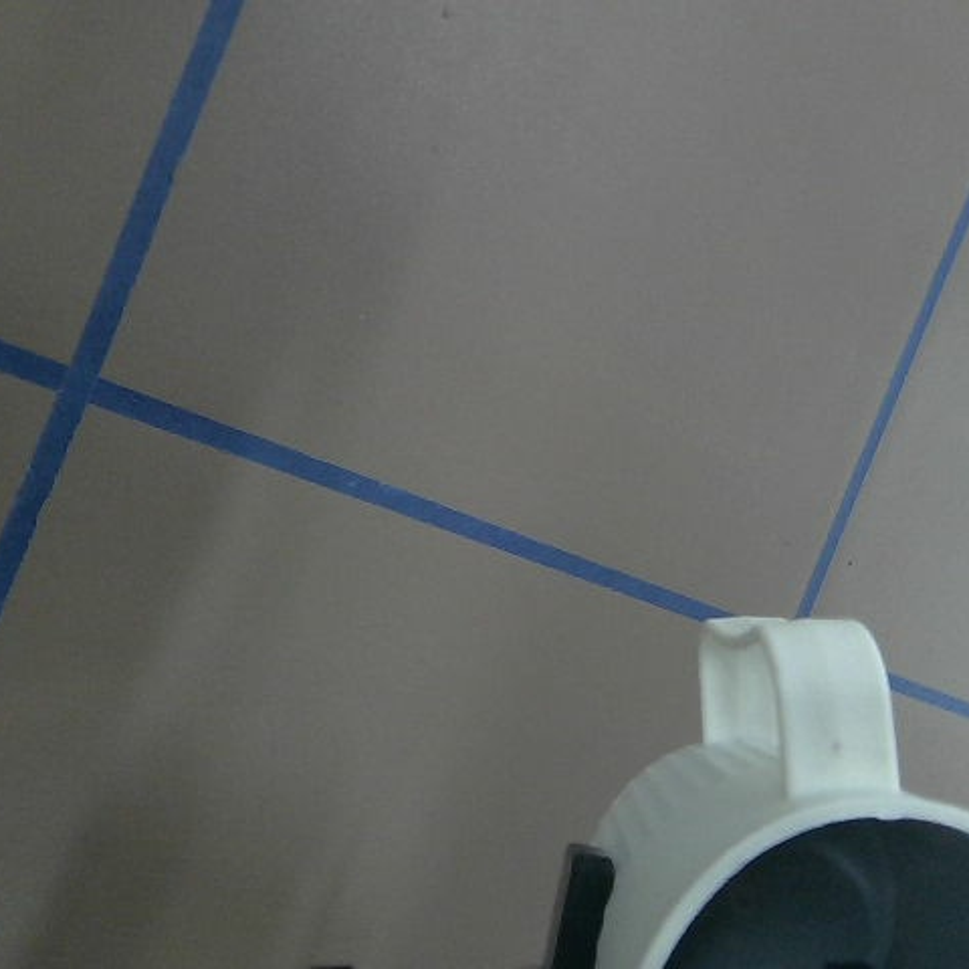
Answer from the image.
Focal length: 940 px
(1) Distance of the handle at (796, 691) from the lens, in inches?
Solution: ~6.3 inches.
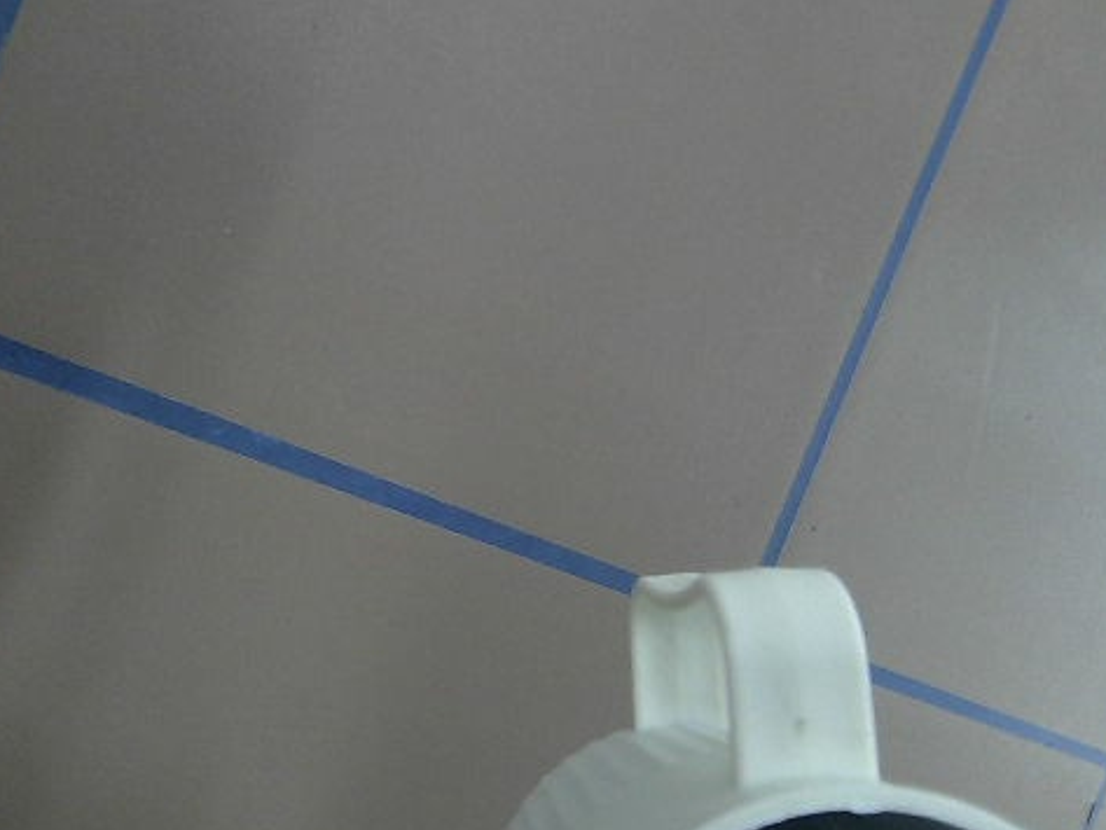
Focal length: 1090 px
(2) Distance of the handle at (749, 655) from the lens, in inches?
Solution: ~6.1 inches.
